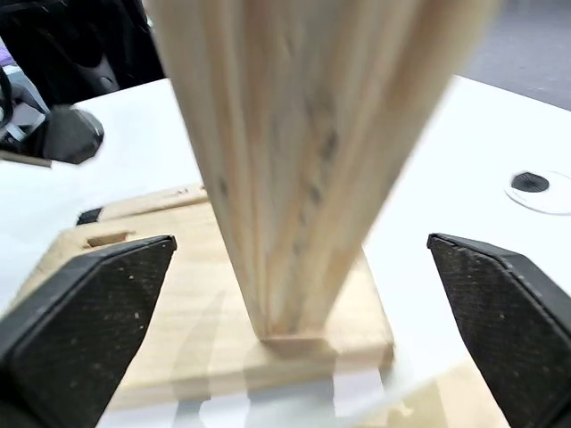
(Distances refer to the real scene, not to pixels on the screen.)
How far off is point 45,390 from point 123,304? Around 0.022 m
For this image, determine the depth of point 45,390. Around 0.056 m
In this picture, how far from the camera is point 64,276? Around 0.064 m
